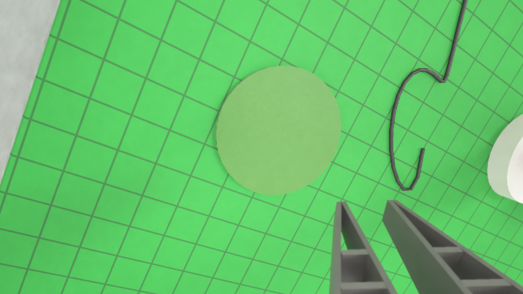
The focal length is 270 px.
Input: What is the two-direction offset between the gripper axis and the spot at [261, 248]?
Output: Left by 33 mm; down by 113 mm.
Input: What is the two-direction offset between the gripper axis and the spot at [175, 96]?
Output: Left by 91 mm; up by 12 mm.
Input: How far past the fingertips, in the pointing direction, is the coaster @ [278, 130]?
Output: ~102 mm.
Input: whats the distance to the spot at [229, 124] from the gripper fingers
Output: ~111 mm.
